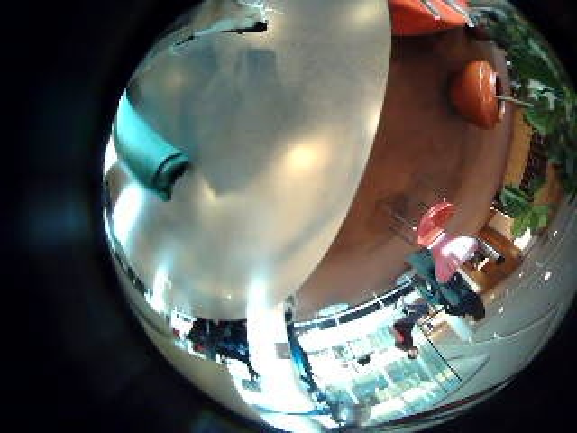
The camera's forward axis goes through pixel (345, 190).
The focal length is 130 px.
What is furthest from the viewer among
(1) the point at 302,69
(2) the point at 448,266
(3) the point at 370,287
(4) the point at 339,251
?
(3) the point at 370,287

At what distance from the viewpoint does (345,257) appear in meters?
1.40

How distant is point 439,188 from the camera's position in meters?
1.50

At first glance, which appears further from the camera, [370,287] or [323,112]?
[370,287]

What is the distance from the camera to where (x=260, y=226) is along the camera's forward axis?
10.0cm

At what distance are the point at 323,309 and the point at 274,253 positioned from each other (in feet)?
9.38

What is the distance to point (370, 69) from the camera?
0.08m

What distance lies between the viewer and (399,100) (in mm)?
861

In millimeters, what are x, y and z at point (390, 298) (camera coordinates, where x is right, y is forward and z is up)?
(1026, 2502, -2486)

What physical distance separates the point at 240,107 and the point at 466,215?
3.74m

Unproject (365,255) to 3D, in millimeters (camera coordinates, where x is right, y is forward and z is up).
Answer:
(231, 1518, -774)

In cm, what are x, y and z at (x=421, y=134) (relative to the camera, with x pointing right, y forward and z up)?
(66.9, 105.6, 50.0)

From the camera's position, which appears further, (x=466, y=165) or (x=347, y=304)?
(x=347, y=304)

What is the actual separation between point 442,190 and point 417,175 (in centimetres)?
65.2

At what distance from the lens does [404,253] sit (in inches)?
75.16

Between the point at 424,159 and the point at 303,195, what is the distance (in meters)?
1.39

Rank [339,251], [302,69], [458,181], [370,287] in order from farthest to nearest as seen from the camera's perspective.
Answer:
1. [370,287]
2. [458,181]
3. [339,251]
4. [302,69]

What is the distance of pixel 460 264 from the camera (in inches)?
29.92

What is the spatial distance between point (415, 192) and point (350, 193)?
143.1 centimetres

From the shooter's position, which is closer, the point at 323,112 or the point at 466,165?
the point at 323,112

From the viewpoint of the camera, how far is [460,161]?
57.84 inches

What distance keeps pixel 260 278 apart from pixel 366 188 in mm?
1017

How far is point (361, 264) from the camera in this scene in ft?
5.21
